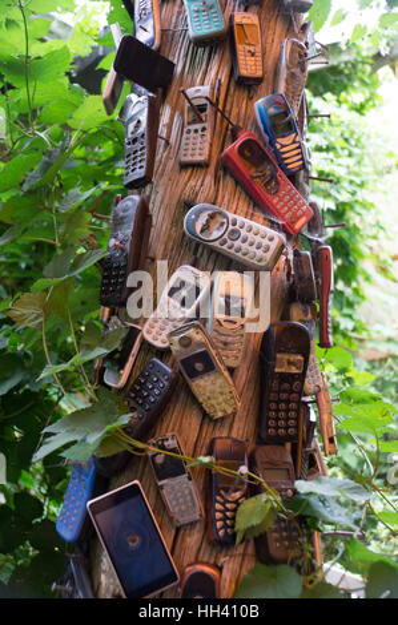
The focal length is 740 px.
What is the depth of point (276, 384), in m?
0.866
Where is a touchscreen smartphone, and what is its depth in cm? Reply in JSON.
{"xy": [133, 541], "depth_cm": 80.4}
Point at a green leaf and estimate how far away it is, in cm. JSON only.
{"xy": [334, 488], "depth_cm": 80.2}
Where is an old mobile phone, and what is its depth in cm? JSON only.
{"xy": [282, 380], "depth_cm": 86.9}
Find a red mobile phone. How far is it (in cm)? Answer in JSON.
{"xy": [266, 182], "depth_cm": 92.1}
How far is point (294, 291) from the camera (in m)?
0.917
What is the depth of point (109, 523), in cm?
80.7
